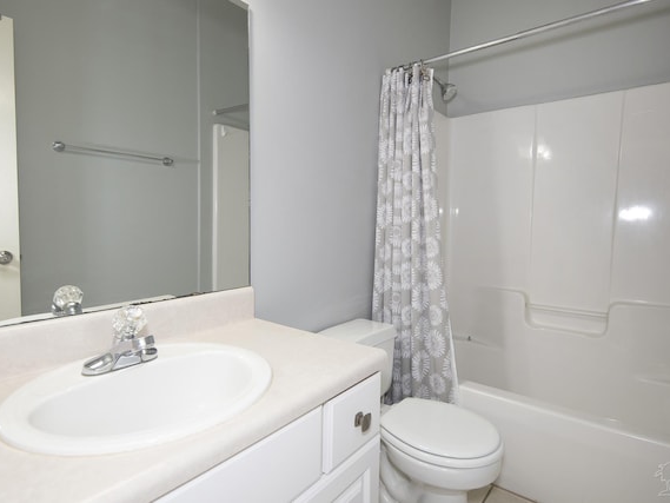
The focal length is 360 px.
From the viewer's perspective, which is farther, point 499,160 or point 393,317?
point 499,160

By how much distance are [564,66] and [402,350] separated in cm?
192

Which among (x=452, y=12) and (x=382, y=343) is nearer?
(x=382, y=343)

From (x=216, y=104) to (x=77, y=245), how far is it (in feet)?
1.96

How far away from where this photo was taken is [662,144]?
1.78 metres

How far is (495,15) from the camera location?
234cm

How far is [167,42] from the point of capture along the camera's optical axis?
109 centimetres

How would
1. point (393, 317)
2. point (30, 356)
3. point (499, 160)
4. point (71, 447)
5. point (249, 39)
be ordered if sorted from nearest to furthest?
point (71, 447) → point (30, 356) → point (249, 39) → point (393, 317) → point (499, 160)

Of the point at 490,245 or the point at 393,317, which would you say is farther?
the point at 490,245

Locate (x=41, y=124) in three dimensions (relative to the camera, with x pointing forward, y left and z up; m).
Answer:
(0.85, 0.67, 0.29)

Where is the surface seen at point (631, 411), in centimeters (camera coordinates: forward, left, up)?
(181, -152, -82)

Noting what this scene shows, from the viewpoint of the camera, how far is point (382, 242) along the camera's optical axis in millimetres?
1813

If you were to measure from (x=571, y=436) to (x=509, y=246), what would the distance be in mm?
1201

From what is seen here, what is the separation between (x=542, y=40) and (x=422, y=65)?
3.39 feet

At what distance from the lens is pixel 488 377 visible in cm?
225

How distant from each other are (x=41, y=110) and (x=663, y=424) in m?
2.68

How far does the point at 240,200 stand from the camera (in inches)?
49.9

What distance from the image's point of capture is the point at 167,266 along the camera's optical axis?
109 cm

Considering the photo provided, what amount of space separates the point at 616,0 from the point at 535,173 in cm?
103

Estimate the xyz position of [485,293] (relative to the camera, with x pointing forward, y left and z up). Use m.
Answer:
(2.33, -0.98, -0.27)

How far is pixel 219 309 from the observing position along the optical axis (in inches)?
45.6

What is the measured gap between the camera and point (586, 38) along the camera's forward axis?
6.71ft

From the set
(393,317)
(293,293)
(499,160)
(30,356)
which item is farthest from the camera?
(499,160)
